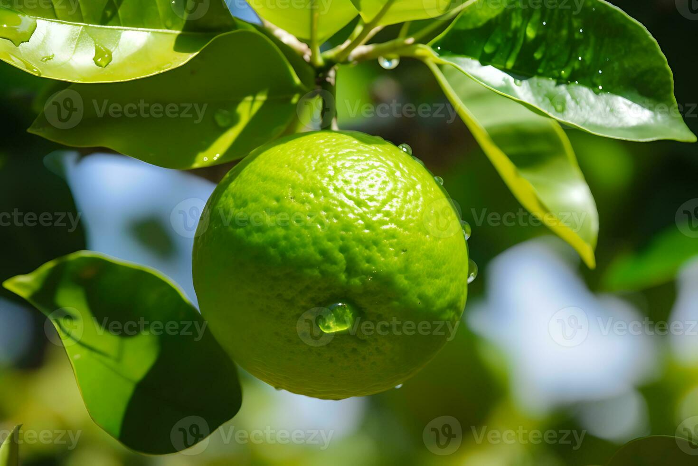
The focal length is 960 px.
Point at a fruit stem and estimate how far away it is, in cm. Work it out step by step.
Position in the image: (328, 96)
Opposite edges: (326, 68), (331, 129)
Apparent size = sqrt((331 - 326)**2 + (129 - 68)**2) = 61 px
Physical size ~ 1.3 cm
Depth = focal length * physical size / apparent size = 960 * 1.3 / 61 = 20.5 cm
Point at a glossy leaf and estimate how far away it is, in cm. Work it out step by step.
Position in the image: (194, 102)
Opposite edges: (31, 131), (301, 85)
Apparent size = sqrt((301 - 31)**2 + (131 - 85)**2) = 274 px
Physical size ~ 5.5 cm
Depth = focal length * physical size / apparent size = 960 * 5.5 / 274 = 19.3 cm
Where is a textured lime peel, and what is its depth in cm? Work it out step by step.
Position in the image: (331, 259)
Opposite edges: (197, 234), (466, 295)
Apparent size = sqrt((466 - 197)**2 + (295 - 234)**2) = 276 px
Physical size ~ 4.9 cm
Depth = focal length * physical size / apparent size = 960 * 4.9 / 276 = 17.0 cm
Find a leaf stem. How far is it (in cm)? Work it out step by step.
Position in the image: (288, 40)
Opposite edges: (261, 19), (310, 55)
Apparent size = sqrt((310 - 261)**2 + (55 - 19)**2) = 61 px
Physical size ~ 1.3 cm
Depth = focal length * physical size / apparent size = 960 * 1.3 / 61 = 20.5 cm
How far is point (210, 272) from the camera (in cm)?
17.1
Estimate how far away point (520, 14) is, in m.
0.190
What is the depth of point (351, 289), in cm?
16.6
